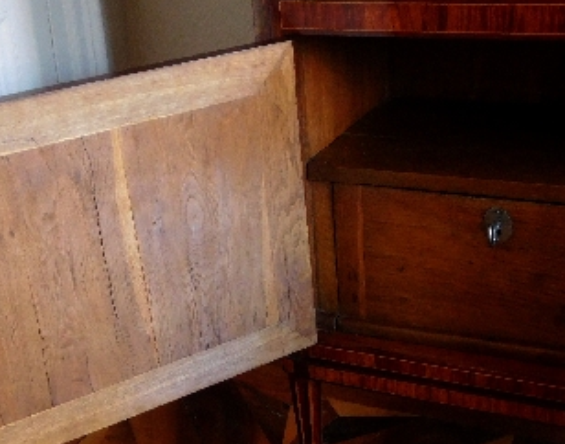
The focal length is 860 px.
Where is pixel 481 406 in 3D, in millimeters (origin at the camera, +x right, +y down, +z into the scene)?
(203, 188, 878)

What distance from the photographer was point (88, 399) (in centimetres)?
84

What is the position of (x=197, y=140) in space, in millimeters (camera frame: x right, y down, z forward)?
(-78, -76, 803)

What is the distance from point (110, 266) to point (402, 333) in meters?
0.32

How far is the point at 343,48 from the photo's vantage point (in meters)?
0.96

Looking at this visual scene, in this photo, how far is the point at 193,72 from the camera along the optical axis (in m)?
0.78

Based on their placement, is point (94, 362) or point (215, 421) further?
point (215, 421)

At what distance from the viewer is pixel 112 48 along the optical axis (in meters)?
1.30

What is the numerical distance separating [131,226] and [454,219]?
1.03ft

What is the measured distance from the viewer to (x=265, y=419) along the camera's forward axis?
1.20m

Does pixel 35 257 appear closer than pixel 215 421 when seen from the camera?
Yes

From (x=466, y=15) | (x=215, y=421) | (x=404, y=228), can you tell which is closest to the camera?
(x=466, y=15)

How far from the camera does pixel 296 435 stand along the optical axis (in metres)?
1.16

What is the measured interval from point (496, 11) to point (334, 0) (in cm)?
15

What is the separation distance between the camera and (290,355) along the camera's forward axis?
37.9 inches

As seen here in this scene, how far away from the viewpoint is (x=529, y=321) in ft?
2.81

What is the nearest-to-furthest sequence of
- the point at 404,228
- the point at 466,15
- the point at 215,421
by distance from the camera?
the point at 466,15 < the point at 404,228 < the point at 215,421

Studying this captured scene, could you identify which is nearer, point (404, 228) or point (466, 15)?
point (466, 15)

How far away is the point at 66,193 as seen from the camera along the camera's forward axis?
76 centimetres

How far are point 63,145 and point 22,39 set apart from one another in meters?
0.47

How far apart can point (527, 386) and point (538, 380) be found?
0.01m

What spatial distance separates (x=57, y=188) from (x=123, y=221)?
0.07m

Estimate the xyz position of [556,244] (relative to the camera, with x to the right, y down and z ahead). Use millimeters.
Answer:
(266, 23, 818)
